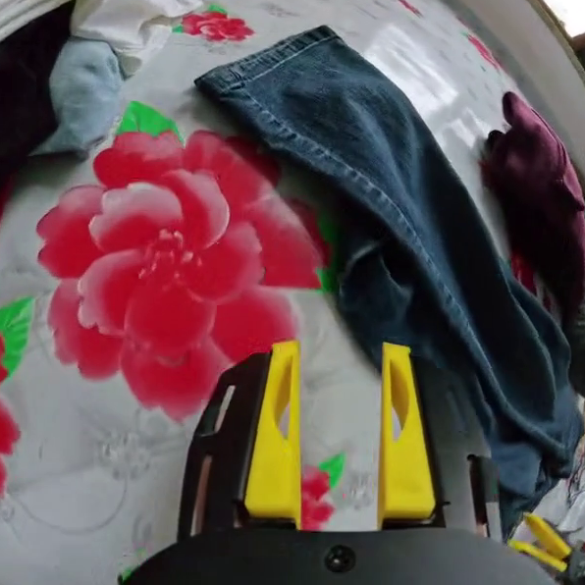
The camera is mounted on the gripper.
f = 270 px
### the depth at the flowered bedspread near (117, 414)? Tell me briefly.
Close to 137 millimeters.

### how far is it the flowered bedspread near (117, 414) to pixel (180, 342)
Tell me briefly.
Estimated: 59 millimeters.

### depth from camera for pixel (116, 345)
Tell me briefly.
Estimated at 146 millimeters.

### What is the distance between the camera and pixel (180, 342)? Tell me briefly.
Close to 161 millimeters.

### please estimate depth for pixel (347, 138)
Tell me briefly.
Approximately 204 millimeters.

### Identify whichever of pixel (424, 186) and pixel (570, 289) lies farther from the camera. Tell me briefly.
Pixel (570, 289) lies farther out.

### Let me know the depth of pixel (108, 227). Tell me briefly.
157 millimeters, roughly.

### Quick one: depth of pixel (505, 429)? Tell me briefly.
It's about 271 millimeters away.

